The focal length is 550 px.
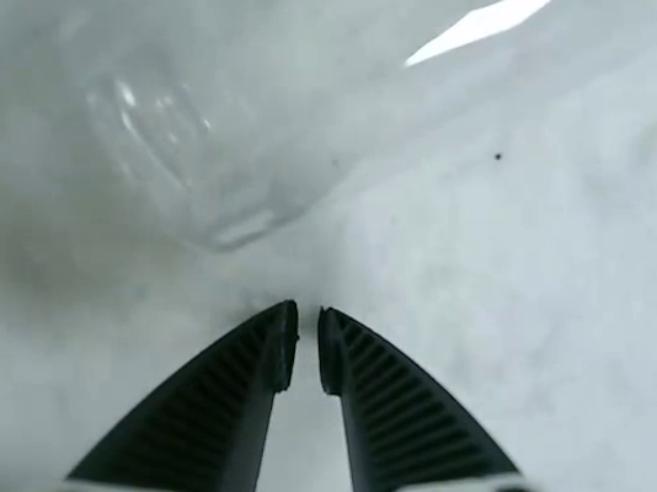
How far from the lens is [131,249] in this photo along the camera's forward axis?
0.437 feet

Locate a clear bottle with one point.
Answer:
(180, 128)

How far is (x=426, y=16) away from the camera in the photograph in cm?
11.4

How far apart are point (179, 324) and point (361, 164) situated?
0.061 meters

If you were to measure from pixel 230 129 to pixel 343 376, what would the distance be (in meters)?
0.059

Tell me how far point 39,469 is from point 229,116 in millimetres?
114

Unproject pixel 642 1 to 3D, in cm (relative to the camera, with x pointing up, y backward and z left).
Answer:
(4.9, -11.3, -6.3)

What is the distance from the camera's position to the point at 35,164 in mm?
126

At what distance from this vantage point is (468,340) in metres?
0.140

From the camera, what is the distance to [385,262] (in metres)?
0.134

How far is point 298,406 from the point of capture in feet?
0.485

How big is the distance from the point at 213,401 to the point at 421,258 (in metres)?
0.060

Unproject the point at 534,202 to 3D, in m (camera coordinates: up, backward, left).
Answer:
(0.010, -0.128, -0.047)

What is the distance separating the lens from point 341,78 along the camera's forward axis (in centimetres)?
11.9

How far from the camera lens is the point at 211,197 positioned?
12.8cm
